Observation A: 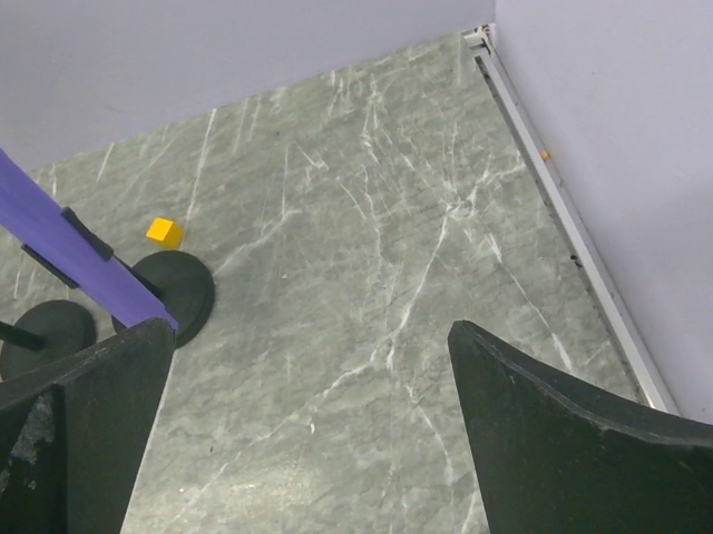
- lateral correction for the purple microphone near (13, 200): Left by 7.5 inches
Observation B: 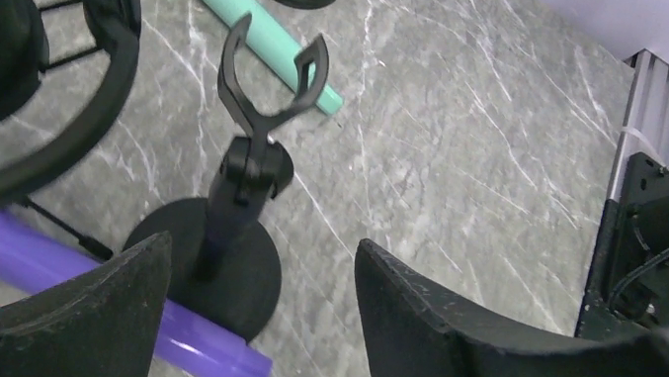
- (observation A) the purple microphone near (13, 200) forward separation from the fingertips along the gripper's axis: 5.6 inches
